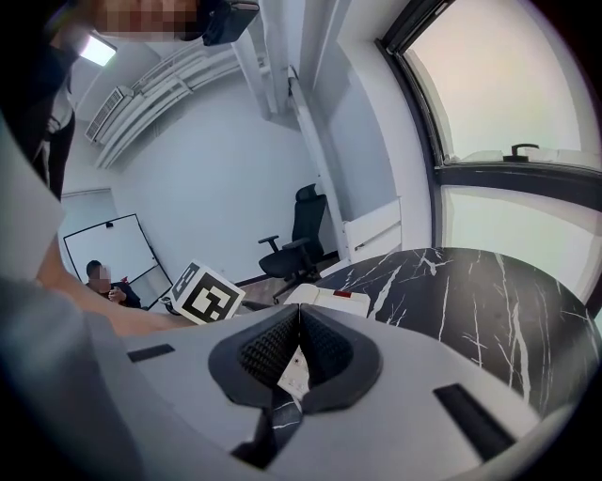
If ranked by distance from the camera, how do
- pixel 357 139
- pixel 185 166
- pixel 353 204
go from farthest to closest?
1. pixel 185 166
2. pixel 353 204
3. pixel 357 139

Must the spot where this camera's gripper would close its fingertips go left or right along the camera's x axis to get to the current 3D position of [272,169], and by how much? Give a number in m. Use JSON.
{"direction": "left", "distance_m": 0.353}

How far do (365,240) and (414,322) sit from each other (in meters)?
0.363

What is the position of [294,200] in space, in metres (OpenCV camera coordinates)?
(-0.089, -0.474, 1.730)

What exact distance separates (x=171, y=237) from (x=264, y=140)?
200.1cm

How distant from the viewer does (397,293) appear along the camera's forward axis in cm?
29.6

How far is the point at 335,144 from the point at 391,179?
82.9cm

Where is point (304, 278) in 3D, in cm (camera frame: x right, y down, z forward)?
(2.5, 44.4, 154.2)

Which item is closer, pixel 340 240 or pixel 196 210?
pixel 340 240

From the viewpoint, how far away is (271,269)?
125.4cm

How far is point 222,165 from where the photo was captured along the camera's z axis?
154.9cm

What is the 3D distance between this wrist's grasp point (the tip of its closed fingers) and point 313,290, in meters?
0.206

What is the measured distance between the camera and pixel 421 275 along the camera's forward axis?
307 millimetres

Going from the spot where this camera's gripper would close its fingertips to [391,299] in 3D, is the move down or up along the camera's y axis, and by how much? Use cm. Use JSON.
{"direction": "down", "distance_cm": 9.1}

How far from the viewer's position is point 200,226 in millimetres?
1762

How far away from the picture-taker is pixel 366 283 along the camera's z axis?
373mm

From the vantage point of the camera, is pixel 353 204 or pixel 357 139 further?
pixel 353 204

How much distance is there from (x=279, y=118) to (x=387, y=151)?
1501 millimetres

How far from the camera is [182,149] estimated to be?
142.7cm

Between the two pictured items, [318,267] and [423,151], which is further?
[318,267]

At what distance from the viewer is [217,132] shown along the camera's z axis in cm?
141.2

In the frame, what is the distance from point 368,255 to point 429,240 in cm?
59.0

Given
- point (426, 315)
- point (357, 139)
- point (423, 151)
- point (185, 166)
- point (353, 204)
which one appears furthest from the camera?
point (185, 166)

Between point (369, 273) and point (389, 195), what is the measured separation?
0.550 meters

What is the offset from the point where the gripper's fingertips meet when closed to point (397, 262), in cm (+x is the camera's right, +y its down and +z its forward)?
(30.6, 2.2, 28.9)

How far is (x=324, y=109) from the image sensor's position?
1037 mm

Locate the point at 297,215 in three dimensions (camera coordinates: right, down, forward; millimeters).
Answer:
(-52, -277, 1692)
